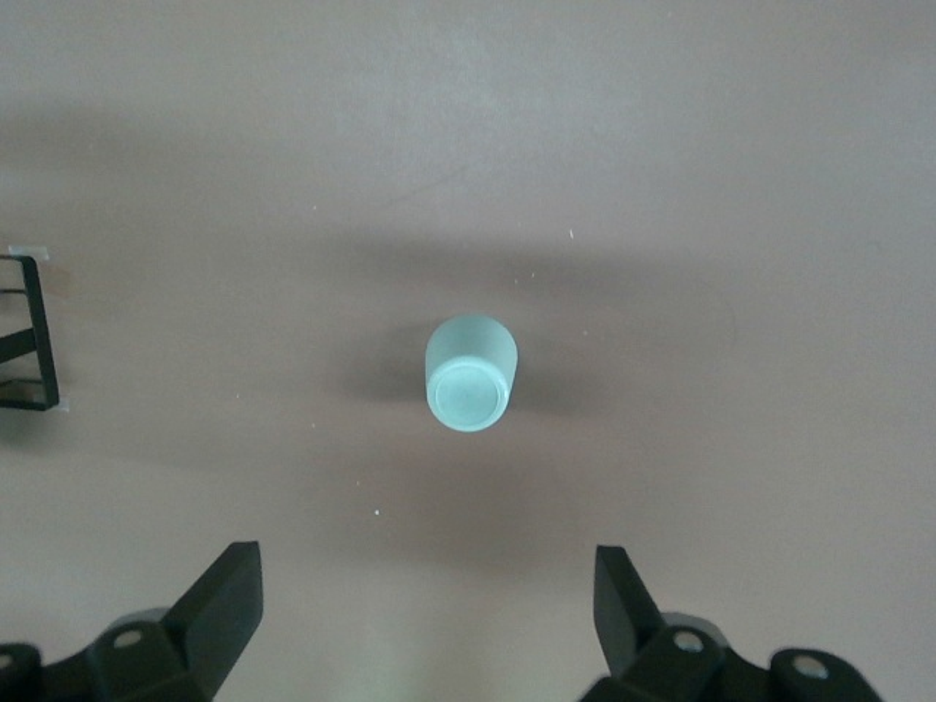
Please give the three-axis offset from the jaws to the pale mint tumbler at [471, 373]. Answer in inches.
right 0.5 / up 0.8 / forward 8.7
